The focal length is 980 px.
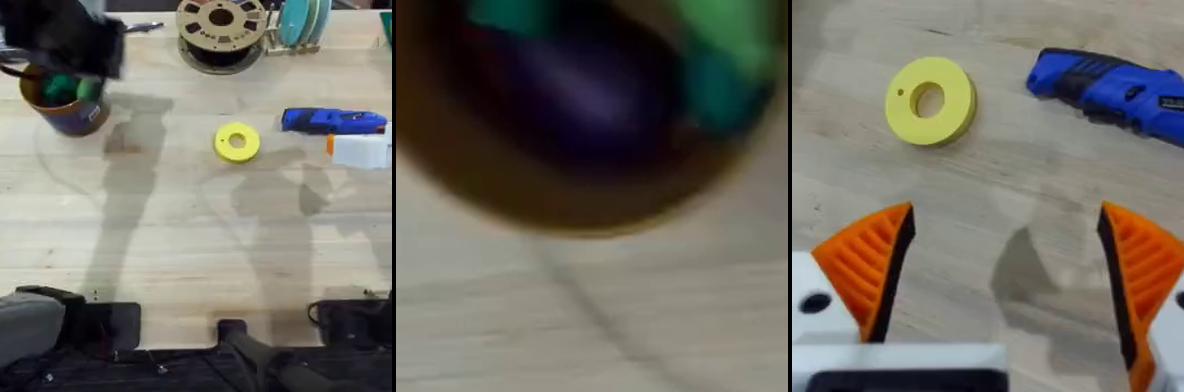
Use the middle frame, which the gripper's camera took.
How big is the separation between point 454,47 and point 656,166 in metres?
0.080

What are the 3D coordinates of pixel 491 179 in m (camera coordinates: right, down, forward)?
(-0.030, -0.005, 0.331)

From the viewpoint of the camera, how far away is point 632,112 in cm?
34.7

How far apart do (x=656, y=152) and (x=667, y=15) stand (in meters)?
0.052

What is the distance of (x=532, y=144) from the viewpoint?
0.355 meters

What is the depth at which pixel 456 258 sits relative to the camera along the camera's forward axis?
0.411 m

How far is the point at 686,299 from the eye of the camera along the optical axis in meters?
0.382

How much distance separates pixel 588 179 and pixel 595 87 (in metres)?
0.032

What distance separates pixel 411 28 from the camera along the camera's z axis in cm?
34.4

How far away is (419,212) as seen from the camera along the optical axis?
41.5 centimetres

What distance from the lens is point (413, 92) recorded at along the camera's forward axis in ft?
1.117

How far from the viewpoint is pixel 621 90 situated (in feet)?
1.136

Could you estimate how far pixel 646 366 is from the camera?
0.391 m

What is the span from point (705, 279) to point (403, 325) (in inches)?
4.94

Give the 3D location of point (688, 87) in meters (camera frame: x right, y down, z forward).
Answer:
(0.034, -0.038, 0.345)

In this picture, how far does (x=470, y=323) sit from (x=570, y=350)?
0.137ft

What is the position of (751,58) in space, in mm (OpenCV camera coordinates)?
(48, -42, 296)
